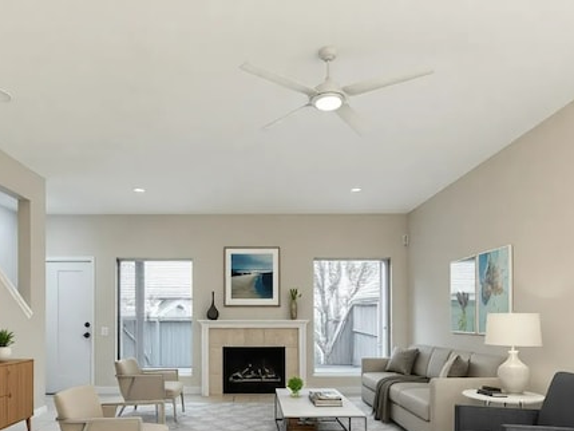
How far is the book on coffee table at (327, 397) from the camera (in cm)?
473.8
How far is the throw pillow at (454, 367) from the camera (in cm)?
489.5
